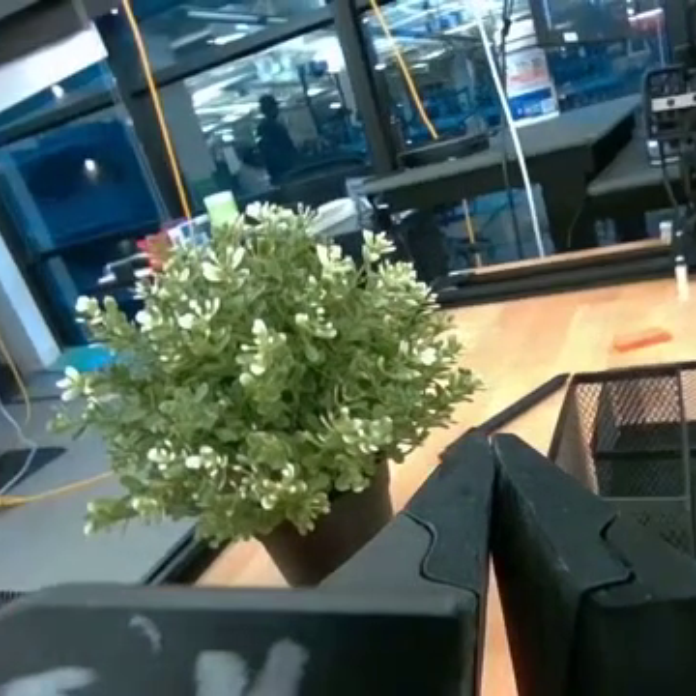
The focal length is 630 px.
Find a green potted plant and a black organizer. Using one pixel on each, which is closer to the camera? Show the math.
Green potted plant: at (283, 377), depth ≈ 26.0 cm
Black organizer: at (656, 424), depth ≈ 31.3 cm
Compare the depths: 26.0 < 31.3
Closer: green potted plant
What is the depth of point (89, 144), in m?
3.68
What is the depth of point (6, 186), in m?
3.91
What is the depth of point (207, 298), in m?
0.27
